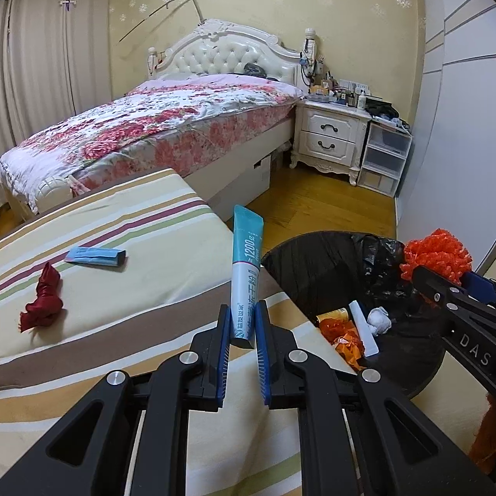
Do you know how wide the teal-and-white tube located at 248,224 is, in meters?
0.015 m
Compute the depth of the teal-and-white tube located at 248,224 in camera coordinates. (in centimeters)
15.5 cm
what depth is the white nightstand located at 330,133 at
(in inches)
56.1 in
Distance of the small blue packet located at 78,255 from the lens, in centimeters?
20.7 cm
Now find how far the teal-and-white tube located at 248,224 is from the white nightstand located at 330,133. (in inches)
64.0 in
